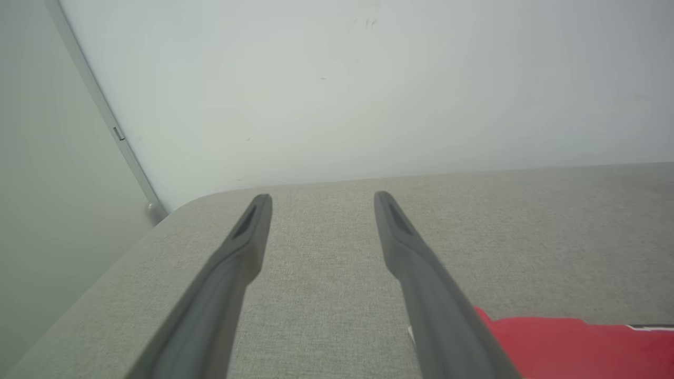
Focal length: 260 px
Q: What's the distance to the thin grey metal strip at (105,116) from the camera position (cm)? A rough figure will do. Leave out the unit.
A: 63
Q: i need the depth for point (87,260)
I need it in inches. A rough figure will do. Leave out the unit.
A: 23
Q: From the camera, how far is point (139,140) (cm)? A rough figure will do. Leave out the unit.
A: 69
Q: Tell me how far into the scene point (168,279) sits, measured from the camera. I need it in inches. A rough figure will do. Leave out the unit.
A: 12
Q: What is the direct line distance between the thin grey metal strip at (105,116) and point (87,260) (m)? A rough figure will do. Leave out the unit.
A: 0.36
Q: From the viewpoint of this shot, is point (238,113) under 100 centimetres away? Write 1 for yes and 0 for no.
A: 1
